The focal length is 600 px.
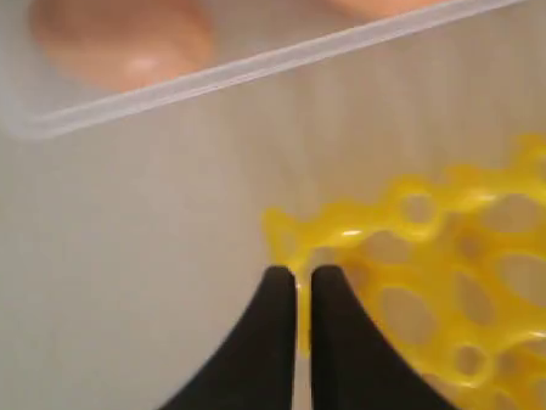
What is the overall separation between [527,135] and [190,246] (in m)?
0.142

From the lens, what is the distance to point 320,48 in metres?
0.231

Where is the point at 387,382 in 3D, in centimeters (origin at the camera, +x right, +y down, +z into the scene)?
(1.5, 2.3, 7.9)

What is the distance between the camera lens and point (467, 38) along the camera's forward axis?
233 millimetres

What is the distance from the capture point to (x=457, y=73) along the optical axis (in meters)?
0.234

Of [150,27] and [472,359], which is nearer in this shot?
[150,27]

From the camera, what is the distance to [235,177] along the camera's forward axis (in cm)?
23.5

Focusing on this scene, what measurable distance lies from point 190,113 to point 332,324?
155mm

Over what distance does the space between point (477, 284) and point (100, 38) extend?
0.168 metres

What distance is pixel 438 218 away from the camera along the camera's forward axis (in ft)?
0.782

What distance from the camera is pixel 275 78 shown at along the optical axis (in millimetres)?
232

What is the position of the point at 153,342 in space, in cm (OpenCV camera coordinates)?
(-4.5, 5.2, 24.0)

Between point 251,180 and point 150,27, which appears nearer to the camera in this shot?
point 150,27

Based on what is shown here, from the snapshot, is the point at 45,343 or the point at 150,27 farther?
the point at 45,343

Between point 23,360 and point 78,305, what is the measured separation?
28 millimetres

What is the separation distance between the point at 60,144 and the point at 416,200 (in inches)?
5.50

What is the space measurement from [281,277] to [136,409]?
15.7cm

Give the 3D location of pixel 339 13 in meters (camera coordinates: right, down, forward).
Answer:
(0.026, -0.075, 0.230)

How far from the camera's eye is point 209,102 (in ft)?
0.763

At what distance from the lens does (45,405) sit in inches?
9.48

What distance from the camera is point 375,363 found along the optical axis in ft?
0.274
